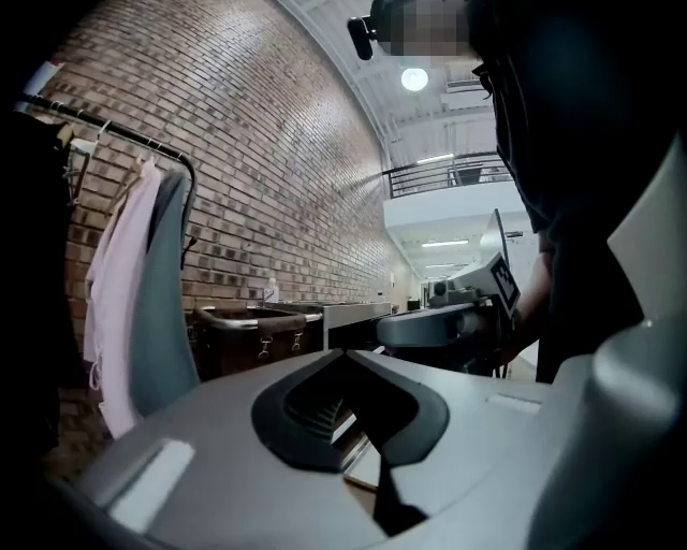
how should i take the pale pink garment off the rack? hold it by its hanger and lift it gently off the rail so the fabric doesn't snag or stretch.
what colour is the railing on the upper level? the railing is black.
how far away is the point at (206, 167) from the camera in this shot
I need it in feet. roughly 1.8 ft
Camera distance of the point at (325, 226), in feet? roughly 4.5 ft
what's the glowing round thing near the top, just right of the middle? it's a round ceiling light.
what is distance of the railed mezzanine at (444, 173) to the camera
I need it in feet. roughly 8.8 ft
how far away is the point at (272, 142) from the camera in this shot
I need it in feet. roughly 2.8 ft
